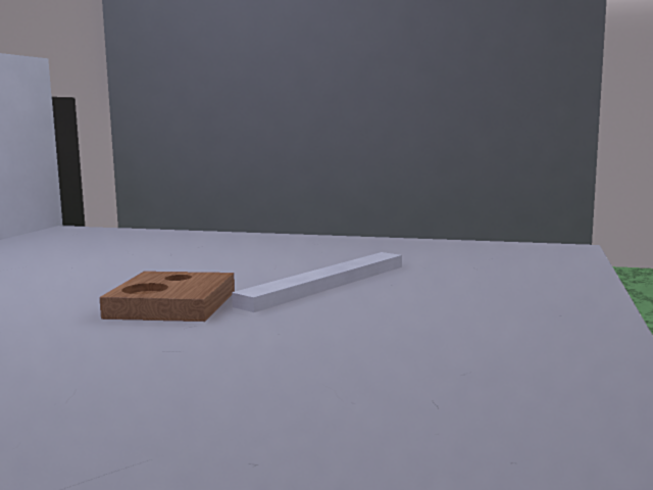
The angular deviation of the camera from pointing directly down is 79°.
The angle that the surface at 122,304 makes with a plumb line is 0°.
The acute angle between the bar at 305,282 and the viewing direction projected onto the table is 41°.
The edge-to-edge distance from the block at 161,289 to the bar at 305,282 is 1.2 centimetres.
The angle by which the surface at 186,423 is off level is 0°.
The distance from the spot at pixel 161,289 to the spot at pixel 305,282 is 14.2 centimetres.
